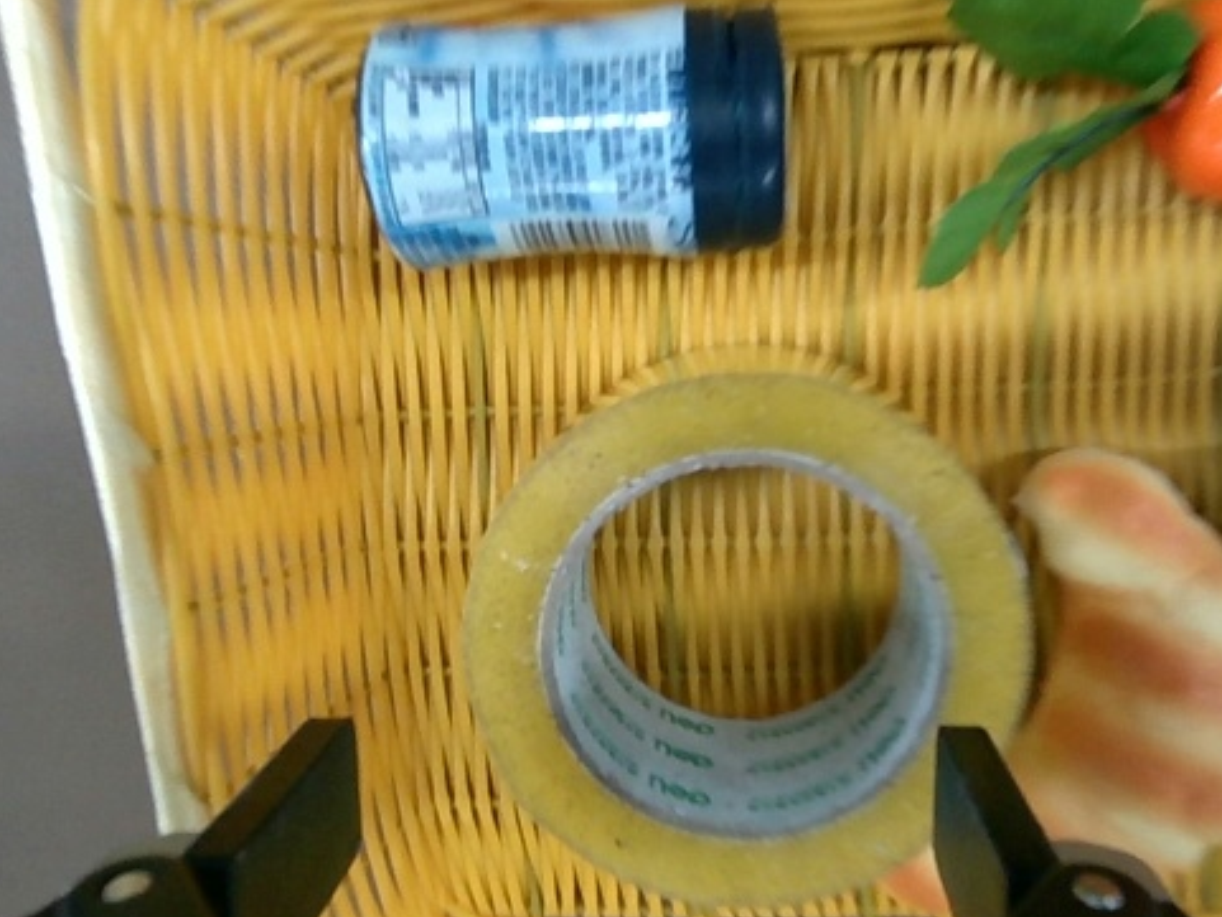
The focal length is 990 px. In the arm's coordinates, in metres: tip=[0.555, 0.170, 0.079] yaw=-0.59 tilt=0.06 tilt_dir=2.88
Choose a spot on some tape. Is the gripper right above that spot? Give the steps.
Tape: at (748, 636)
Where the gripper would land: (692, 585)
Offset right in the picture ~ 0.014 m
Offset up in the picture ~ -0.014 m
Picture right, in the arm's axes = (cos(yaw), sin(yaw)) = (cos(-0.59), sin(-0.59)) = (0.831, -0.556)
Picture up, in the arm's axes = (-sin(yaw), cos(yaw)) = (0.556, 0.831)
Move = offset right * picture right + offset up * picture up = 0.014 * (0.831, -0.556) + (-0.014) * (0.556, 0.831) = (0.004, -0.019) m
New position = tip + move = (0.555, 0.170) + (0.004, -0.019) = (0.559, 0.151) m
Distance to move = sqrt(0.004**2 + (-0.019)**2) = 0.019 m
Lined up (within 0.02 m)? 0.019 < 0.02, so yes
